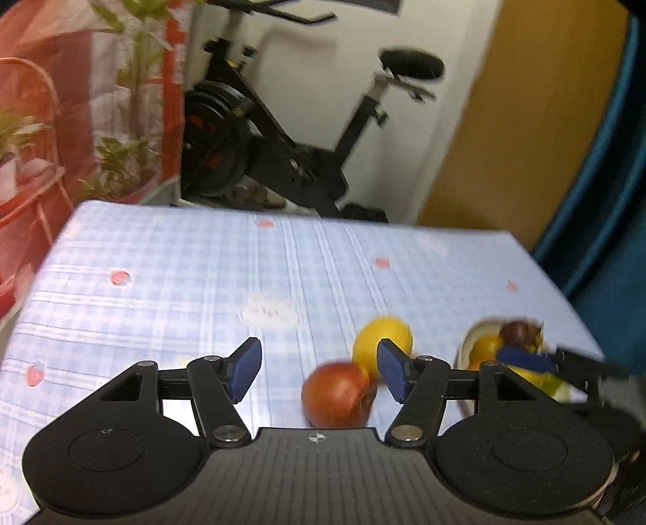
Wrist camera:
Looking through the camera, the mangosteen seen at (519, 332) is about 296mm away.
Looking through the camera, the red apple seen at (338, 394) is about 211mm away.
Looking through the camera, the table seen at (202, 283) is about 332mm away.
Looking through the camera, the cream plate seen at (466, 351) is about 308mm away.
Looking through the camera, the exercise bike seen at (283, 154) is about 901mm away.
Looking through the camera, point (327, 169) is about 1016mm away.
